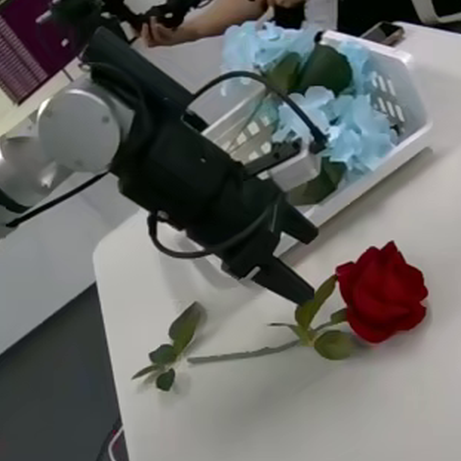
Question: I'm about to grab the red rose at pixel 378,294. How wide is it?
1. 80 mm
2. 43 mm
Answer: 1.

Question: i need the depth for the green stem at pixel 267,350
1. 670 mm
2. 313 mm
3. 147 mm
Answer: 1.

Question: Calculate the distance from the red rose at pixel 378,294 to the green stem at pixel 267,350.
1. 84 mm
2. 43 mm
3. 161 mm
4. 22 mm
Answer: 3.

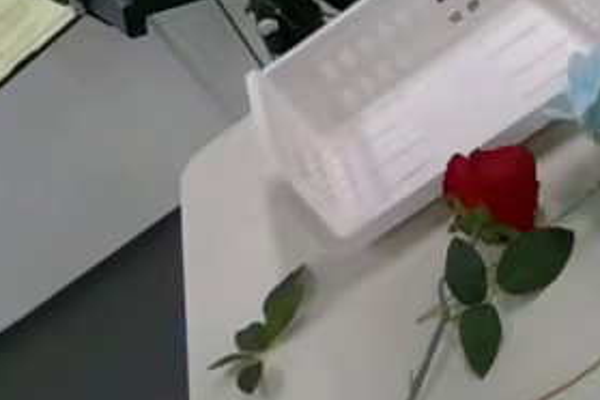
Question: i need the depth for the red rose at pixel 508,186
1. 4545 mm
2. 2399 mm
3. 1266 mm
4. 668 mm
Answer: 4.

